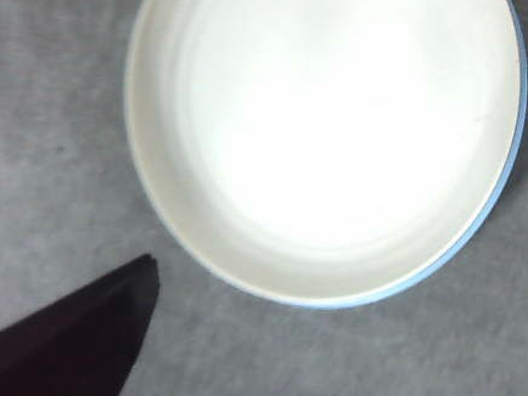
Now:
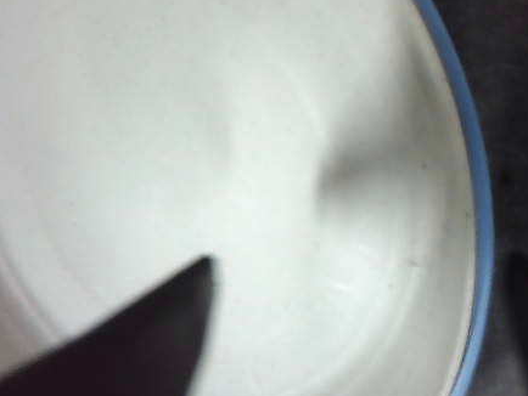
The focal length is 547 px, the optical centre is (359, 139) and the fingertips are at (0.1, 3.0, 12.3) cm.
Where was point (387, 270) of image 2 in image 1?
[461, 127]
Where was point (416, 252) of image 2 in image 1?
[480, 112]
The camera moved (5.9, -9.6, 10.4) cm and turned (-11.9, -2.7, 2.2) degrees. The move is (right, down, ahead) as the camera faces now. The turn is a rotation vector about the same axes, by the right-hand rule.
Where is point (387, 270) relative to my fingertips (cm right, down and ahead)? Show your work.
Same point in image 1: (461, 127)
Lens distortion: small
With the camera's turn undone = (461, 127) rotated by (11.9, 2.7, -2.2) degrees = (488, 6)
Parallax in y = 6 - 270 = -264 px
Pixels from centre = 6 - 139 = -133 px
Depth = (focal length · move down - pixels from centre · move ahead) / parallax = (547 · (-9.6) - (-133) · 10.4) / (-264) = (-5251.2 - (-1383.2)) / (-264) = -3868 / (-264) = 14.7 cm
Right of the camera = (x - centre x) · depth / focal length = (387 - 359) · 14.7 / 547 = 0.8 cm
Down from the camera = (y - centre y) · depth / focal length = (270 - 139) · 14.7 / 547 = 3.5 cm
Offset = (right, down, depth) - fingertips = (0.8, 3.5, 14.7) - (0.1, 3.0, 12.3) = (0.7, 0.5, 2.4) cm
Between the fingers? no
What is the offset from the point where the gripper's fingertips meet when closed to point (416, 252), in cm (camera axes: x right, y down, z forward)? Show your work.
Same point in image 1: (480, 112)
Lens distortion: small
With the camera's turn undone = (480, 112) rotated by (11.9, 2.7, -2.2) degrees = (509, -11)
Parallax in y = -11 - 252 = -263 px
Pixels from centre = -11 - 139 = -150 px
Depth = (focal length · move down - pixels from centre · move ahead) / parallax = (547 · (-9.6) - (-150) · 10.4) / (-263) = (-5251.2 - (-1560)) / (-263) = -3691.2 / (-263) = 14.0 cm
Right of the camera = (x - centre x) · depth / focal length = (416 - 359) · 14.0 / 547 = 1.5 cm
Down from the camera = (y - centre y) · depth / focal length = (252 - 139) · 14.0 / 547 = 2.9 cm
Offset = (right, down, depth) - fingertips = (1.5, 2.9, 14.0) - (0.1, 3.0, 12.3) = (1.4, -0.1, 1.7) cm
Between the fingers? no
